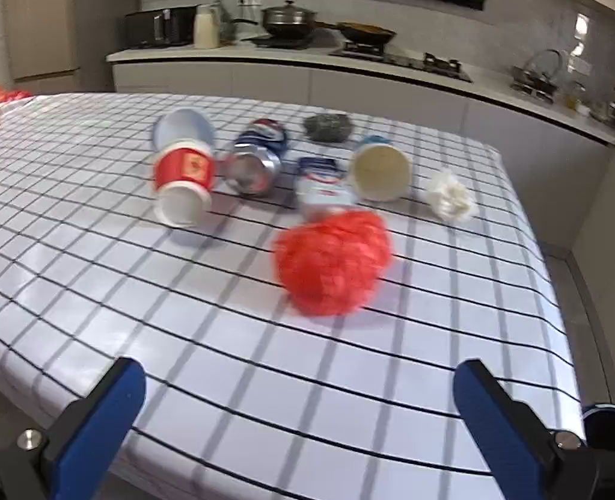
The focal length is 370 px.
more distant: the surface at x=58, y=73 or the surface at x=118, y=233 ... the surface at x=58, y=73
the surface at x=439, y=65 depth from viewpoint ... 1.65 m
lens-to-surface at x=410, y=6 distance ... 1.74 m
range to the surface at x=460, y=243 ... 0.36 m
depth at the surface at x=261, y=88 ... 1.76 m
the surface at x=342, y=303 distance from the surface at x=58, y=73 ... 2.45 m
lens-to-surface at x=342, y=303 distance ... 0.26 m
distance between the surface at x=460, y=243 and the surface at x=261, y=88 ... 1.67 m
